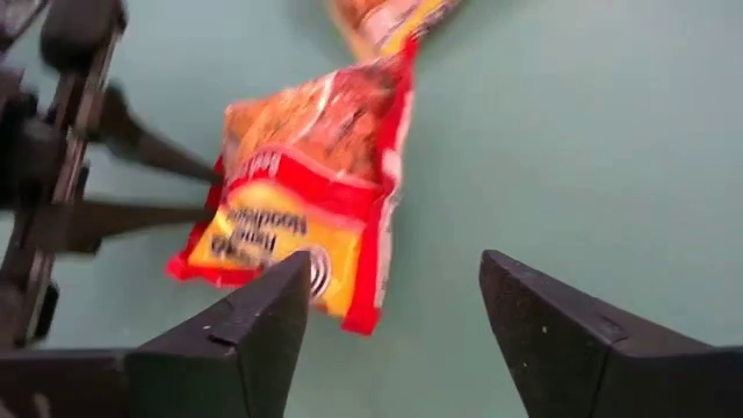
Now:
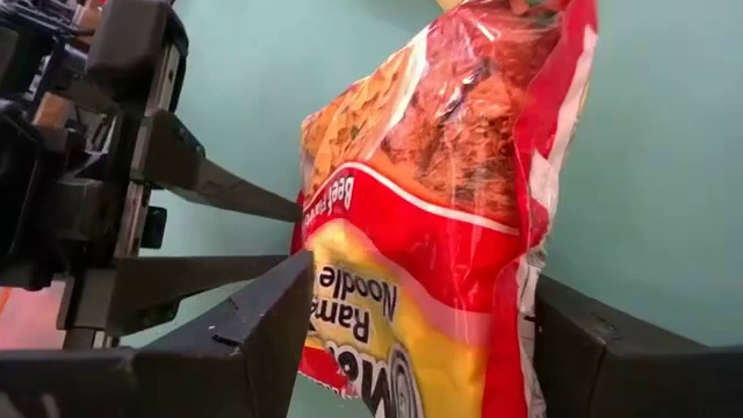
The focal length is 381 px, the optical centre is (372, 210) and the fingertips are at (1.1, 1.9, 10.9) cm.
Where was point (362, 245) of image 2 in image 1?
[284, 195]
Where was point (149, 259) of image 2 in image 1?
[92, 203]
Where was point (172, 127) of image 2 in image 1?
[119, 97]
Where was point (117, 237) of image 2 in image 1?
[57, 182]
